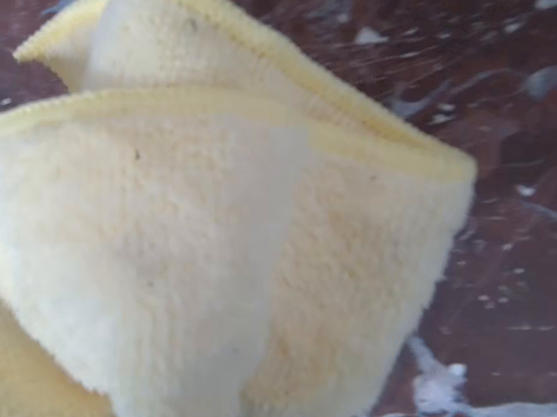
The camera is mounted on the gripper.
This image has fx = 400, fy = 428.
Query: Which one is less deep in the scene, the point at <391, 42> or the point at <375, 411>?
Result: The point at <391, 42>.
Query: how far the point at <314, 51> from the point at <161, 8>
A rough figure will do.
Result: 0.07 meters.
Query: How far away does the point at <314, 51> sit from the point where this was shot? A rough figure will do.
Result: 0.14 meters.
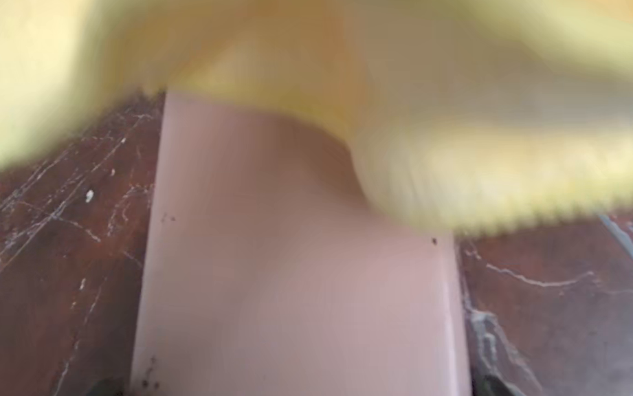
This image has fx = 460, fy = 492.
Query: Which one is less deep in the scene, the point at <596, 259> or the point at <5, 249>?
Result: The point at <596, 259>.
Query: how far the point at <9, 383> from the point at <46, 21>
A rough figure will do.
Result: 0.12 meters.
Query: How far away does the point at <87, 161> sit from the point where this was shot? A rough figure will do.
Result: 0.16 meters.
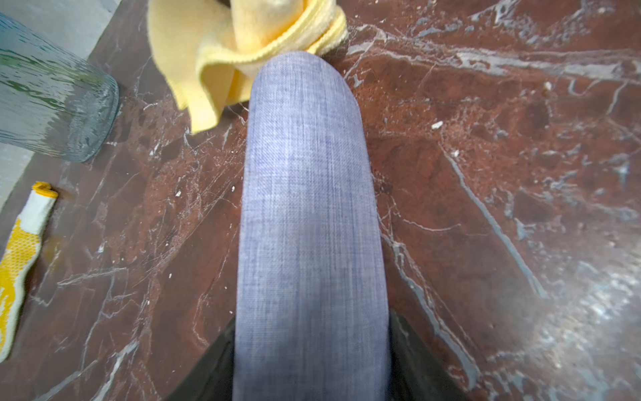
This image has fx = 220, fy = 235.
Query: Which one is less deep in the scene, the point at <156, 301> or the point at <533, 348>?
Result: The point at <533, 348>.
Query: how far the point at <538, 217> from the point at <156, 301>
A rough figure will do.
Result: 0.25 meters.
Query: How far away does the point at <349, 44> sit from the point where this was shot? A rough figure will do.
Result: 0.15 meters.
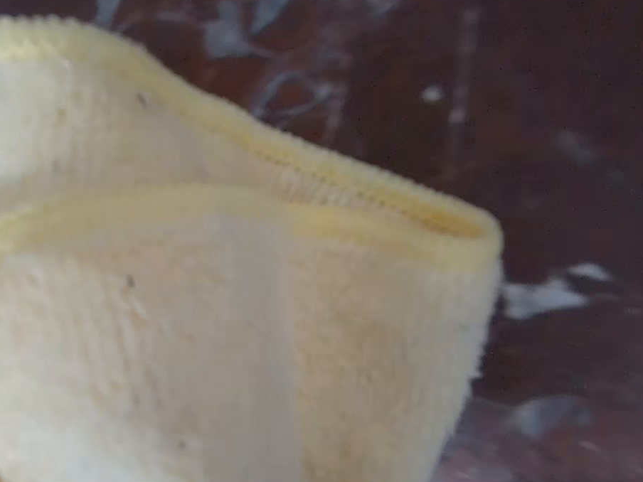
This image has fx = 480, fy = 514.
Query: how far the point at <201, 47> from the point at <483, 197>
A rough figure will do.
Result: 0.06 meters.
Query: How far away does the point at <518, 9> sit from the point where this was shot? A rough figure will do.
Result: 0.08 meters.
